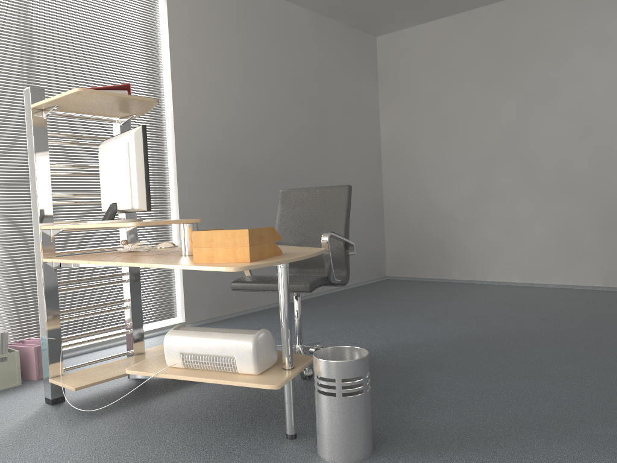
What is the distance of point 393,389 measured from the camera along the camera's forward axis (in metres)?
2.64

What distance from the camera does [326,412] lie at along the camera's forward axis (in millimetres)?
1915

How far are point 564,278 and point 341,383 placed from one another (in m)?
4.27

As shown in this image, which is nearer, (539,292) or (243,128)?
(243,128)

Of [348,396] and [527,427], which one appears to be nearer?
[348,396]

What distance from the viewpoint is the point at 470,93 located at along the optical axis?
5.87m

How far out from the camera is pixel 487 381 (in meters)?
2.68

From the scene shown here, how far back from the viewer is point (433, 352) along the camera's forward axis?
327 cm

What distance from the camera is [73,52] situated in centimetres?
370

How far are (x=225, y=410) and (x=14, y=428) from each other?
93cm

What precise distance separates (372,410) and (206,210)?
103 inches

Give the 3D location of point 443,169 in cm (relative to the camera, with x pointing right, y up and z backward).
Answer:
(155, 71, -613)

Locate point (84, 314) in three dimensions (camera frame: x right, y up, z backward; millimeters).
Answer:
(-1177, -435, -2809)

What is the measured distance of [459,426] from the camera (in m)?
2.17

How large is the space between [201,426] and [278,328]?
1852mm

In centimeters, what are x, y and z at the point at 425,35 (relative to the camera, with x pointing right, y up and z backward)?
(135, 226, -617)

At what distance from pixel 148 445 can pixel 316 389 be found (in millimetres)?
735

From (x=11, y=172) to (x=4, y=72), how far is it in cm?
63

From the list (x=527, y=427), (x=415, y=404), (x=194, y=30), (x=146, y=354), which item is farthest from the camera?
(x=194, y=30)

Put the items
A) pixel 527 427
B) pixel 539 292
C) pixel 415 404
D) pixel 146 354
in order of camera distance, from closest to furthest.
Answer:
pixel 527 427 → pixel 415 404 → pixel 146 354 → pixel 539 292

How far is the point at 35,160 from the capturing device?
2.60 m

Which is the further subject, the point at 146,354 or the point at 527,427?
the point at 146,354

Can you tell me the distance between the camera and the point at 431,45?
613 cm
